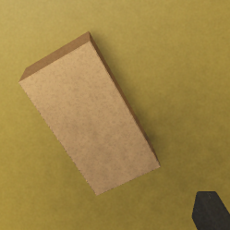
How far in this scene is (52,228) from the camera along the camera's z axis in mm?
317

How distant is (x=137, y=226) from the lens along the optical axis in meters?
0.325

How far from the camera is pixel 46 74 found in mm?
216

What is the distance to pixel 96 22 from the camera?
241 mm
